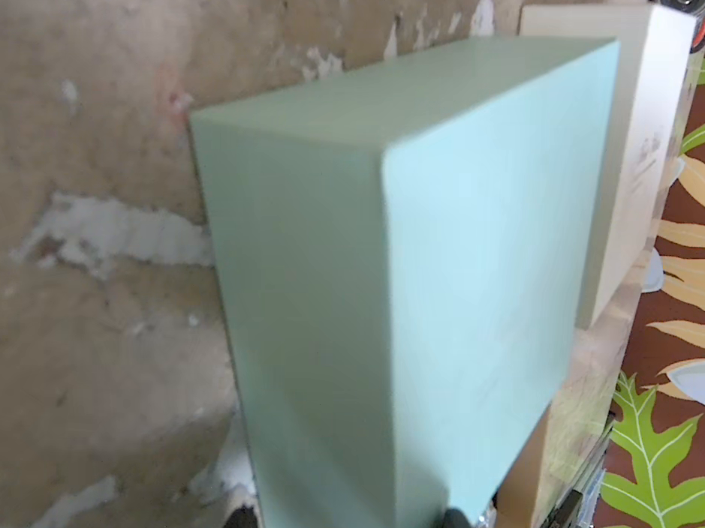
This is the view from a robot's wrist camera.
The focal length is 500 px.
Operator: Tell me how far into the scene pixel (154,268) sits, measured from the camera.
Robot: roughly 7.5 cm
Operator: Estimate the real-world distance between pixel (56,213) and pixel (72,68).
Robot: roughly 1.6 cm
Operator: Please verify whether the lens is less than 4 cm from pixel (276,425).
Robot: no
